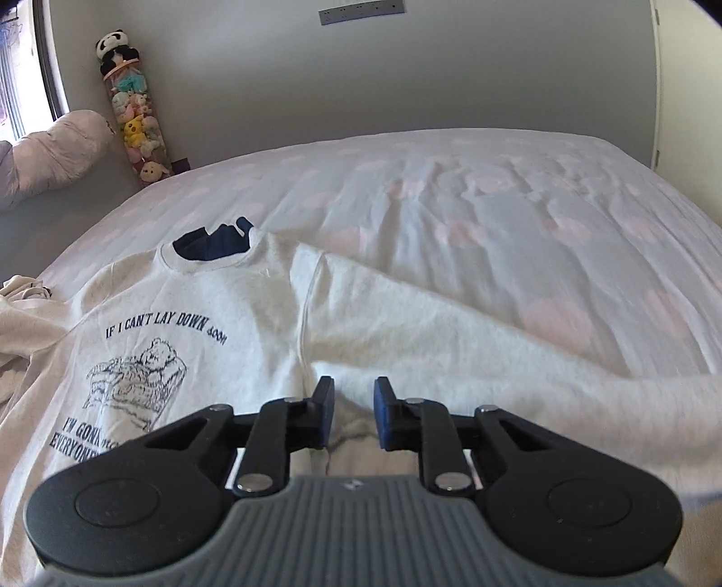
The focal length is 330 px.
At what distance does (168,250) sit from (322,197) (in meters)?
0.281

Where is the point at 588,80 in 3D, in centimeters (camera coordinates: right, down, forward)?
(122.5, -115.7, 114.0)

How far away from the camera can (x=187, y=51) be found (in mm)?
1365

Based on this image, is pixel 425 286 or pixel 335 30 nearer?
pixel 425 286

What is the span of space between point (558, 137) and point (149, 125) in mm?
2215

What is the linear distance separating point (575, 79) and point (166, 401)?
2.019m

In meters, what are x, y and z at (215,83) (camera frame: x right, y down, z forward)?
(-0.782, -1.237, 1.496)

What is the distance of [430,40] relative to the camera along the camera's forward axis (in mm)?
1232

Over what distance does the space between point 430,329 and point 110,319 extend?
422 mm

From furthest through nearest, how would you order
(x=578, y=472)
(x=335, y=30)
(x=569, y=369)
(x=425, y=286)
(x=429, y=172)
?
(x=335, y=30), (x=429, y=172), (x=425, y=286), (x=569, y=369), (x=578, y=472)

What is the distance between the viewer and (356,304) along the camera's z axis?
316 mm

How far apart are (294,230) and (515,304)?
1.103ft

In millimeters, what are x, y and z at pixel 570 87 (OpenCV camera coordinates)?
(1120, -1109, 1198)

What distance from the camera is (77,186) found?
1.430 metres

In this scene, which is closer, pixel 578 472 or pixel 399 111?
pixel 578 472

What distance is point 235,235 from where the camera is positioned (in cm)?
46.0

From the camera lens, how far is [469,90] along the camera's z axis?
1352 mm

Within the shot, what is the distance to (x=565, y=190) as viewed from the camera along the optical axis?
463 mm

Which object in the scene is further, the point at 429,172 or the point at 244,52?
the point at 244,52

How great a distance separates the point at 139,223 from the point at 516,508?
0.988m

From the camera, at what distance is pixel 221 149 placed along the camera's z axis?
5.841 ft

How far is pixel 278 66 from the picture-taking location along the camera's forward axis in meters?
1.413

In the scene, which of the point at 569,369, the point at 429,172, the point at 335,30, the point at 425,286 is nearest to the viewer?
the point at 569,369
